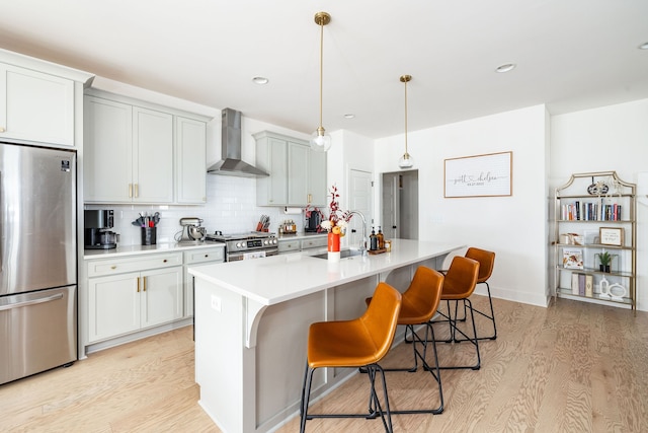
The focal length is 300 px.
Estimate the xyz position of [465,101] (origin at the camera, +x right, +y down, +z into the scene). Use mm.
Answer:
(1799, -1458, 3770)

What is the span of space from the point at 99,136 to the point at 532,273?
535 centimetres

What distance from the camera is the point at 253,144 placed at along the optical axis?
14.6ft

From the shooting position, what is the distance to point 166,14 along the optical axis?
2.10 m

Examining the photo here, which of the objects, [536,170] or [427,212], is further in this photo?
[427,212]

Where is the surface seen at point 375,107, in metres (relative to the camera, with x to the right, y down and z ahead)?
(0.69, -1.46, 4.00)

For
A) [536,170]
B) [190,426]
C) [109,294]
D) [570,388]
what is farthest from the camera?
[536,170]

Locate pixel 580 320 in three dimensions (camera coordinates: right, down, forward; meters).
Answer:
(2.94, 1.19, 3.39)

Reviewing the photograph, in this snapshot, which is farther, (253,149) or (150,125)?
(253,149)

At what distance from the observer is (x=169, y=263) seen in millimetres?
3051

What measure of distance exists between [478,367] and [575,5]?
2.71 metres

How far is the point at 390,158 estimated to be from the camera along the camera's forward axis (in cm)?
555

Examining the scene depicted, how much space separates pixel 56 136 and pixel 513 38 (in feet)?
12.4

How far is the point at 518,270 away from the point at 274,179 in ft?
12.2

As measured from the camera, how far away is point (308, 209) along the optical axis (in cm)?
524

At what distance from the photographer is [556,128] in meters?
4.29

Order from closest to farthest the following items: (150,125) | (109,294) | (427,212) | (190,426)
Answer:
(190,426), (109,294), (150,125), (427,212)

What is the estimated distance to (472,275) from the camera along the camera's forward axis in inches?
95.0

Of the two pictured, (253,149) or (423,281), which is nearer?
(423,281)

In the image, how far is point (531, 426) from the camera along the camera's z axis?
1755 millimetres

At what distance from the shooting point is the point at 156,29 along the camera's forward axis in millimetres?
2268

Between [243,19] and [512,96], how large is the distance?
10.6 ft

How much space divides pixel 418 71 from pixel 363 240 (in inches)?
71.3
